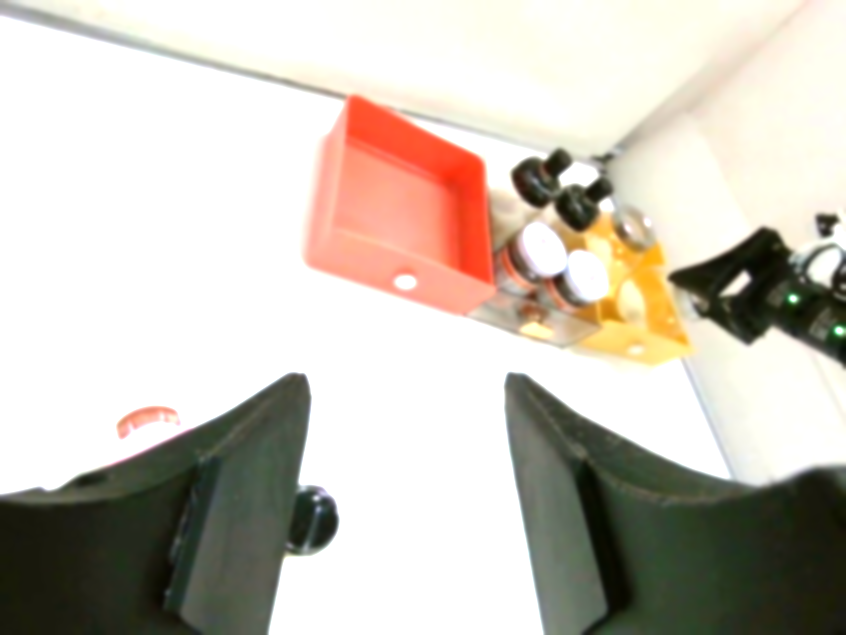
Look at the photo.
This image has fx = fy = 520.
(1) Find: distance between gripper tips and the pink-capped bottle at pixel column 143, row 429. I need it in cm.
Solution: 19.2 cm.
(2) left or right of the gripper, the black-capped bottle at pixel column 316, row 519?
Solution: Left.
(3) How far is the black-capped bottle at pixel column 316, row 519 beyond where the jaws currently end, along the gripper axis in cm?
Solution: 2.1 cm.
